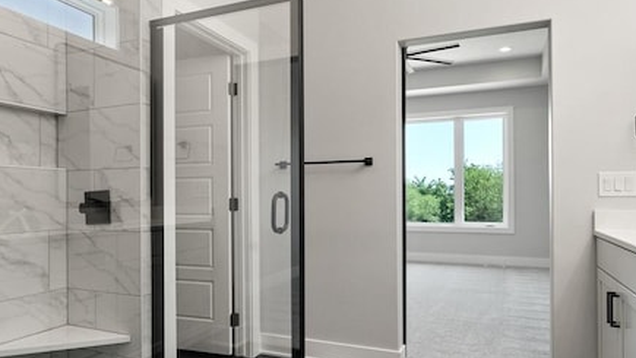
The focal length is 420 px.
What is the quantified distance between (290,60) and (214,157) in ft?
1.84

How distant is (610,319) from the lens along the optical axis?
1766mm

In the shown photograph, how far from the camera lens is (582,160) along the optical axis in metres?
2.14

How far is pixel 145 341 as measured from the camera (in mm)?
1839

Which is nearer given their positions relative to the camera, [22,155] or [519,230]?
[22,155]

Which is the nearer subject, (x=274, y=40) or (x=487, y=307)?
(x=274, y=40)

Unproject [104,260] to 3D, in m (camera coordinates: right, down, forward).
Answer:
(-0.96, 0.37, 1.88)

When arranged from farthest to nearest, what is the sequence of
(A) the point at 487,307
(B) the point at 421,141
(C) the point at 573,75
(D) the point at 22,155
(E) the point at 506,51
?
(B) the point at 421,141 → (E) the point at 506,51 → (A) the point at 487,307 → (C) the point at 573,75 → (D) the point at 22,155

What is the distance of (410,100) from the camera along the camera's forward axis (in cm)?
669

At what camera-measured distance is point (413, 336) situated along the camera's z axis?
3.07 m

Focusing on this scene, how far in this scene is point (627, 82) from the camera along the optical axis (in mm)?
2091

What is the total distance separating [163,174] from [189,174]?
4.4 inches

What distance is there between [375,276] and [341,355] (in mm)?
560

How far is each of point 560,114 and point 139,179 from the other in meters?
2.11

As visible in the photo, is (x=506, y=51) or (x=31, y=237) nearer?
(x=31, y=237)

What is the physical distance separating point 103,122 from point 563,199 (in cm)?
228

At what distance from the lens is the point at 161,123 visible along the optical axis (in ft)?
6.16

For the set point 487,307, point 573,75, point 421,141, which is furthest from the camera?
point 421,141

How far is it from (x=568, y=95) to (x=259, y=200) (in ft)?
5.51

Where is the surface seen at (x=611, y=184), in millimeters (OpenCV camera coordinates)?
(1488, 33, 2080)

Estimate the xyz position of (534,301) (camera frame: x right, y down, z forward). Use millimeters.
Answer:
(2159, 1228, 4038)

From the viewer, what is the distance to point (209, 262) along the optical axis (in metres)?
1.92

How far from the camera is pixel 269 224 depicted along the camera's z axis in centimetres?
203
